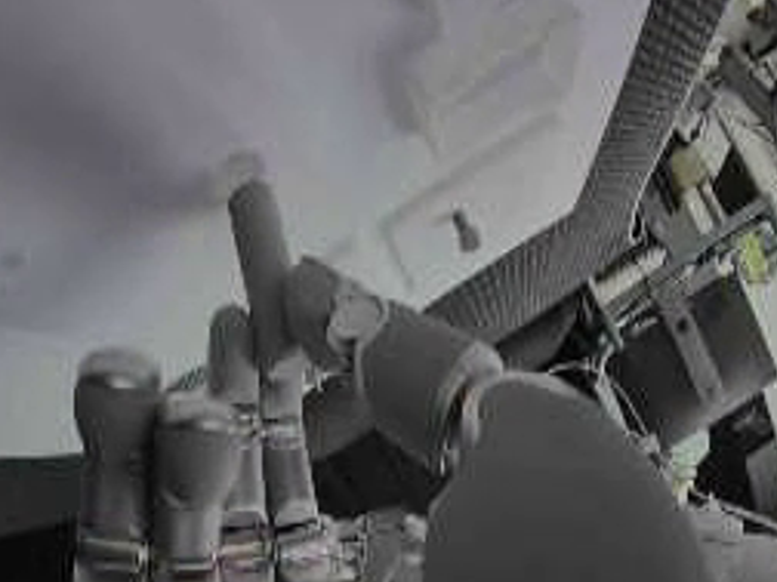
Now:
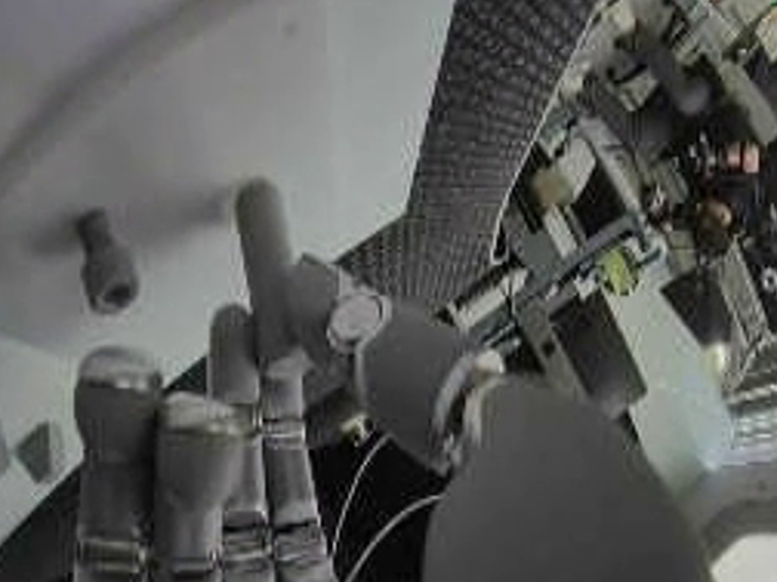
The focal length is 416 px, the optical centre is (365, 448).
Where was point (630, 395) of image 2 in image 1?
[762, 380]
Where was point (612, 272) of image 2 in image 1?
[747, 255]
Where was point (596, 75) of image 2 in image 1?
[732, 50]
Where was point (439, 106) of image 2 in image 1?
[598, 151]
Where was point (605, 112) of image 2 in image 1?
[743, 89]
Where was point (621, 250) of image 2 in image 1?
[755, 234]
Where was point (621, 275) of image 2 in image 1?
[756, 259]
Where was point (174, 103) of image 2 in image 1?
[500, 169]
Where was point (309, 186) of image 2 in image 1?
[531, 198]
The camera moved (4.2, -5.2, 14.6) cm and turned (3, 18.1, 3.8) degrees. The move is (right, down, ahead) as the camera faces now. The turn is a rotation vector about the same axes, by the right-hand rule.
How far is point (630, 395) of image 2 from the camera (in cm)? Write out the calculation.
Same point in image 1: (762, 380)
Lens distortion: too large to triangulate
Estimated depth: about 112.7 cm
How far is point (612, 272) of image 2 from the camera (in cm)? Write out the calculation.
Same point in image 1: (747, 255)
Lens distortion: too large to triangulate
Estimated depth: about 118.9 cm
